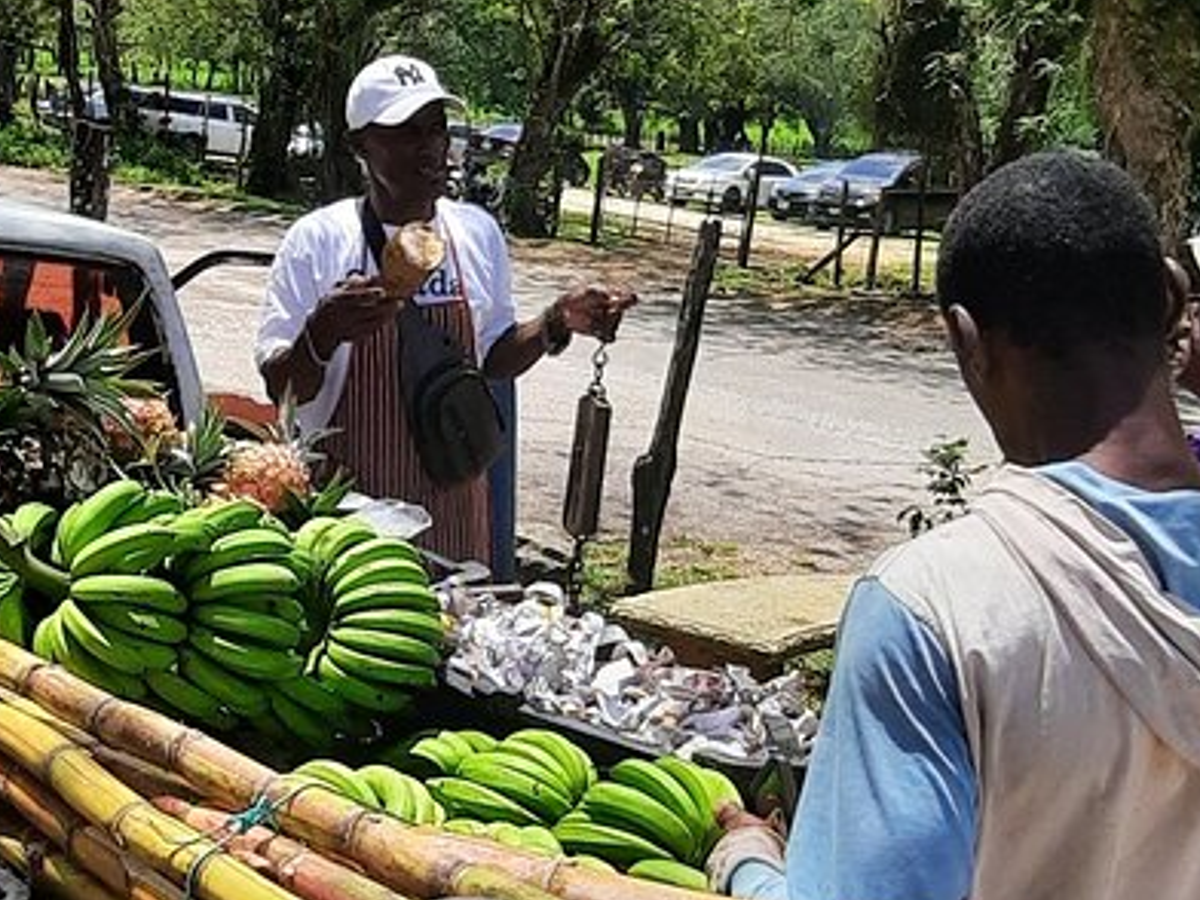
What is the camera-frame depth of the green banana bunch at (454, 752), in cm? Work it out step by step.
Opposite edges: (406, 748), (488, 750)
Physical size parallel to the image plane ≈ 13.6 cm
Size in the image = √((488 - 406)² + (750 - 748)²) = 82 px
Focal length ≈ 1650 px
Distance from the camera = focal length × physical size / size in the image = 1650 × 13.6 / 82 = 273.7 cm
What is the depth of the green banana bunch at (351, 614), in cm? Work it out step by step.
Opposite edges: (339, 515), (339, 736)
Physical size parallel to the image plane ≈ 38.5 cm
Size in the image = 736 - 515 = 221 px
Distance from the camera = focal length × physical size / size in the image = 1650 × 38.5 / 221 = 287.4 cm
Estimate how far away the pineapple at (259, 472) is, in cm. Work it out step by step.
Opposite edges: (221, 477), (310, 477)
Physical size parallel to the image plane ≈ 18.6 cm
Size in the image = 310 - 221 = 89 px
Distance from the camera = focal length × physical size / size in the image = 1650 × 18.6 / 89 = 344.8 cm
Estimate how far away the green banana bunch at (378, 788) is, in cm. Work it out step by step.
Opposite edges: (301, 764), (445, 822)
Physical size parallel to the image plane ≈ 23.3 cm
Size in the image = √((445 - 301)² + (822 - 764)²) = 155 px
Distance from the camera = focal length × physical size / size in the image = 1650 × 23.3 / 155 = 248.0 cm
